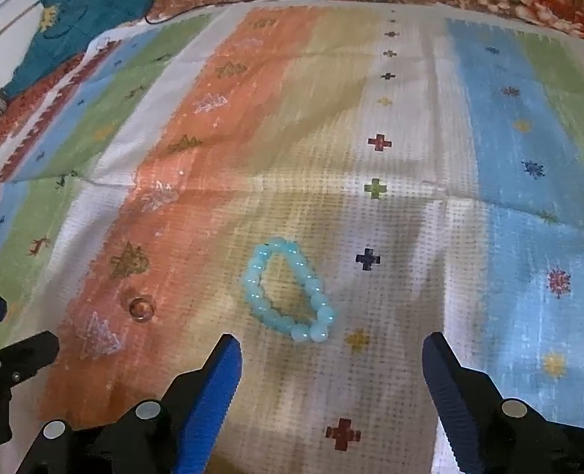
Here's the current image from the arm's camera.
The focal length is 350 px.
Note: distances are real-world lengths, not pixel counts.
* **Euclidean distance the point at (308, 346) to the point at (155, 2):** 83.1 centimeters
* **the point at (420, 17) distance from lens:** 43.4 centimeters
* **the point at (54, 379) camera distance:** 21.3 centimeters
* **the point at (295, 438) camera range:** 17.9 centimeters
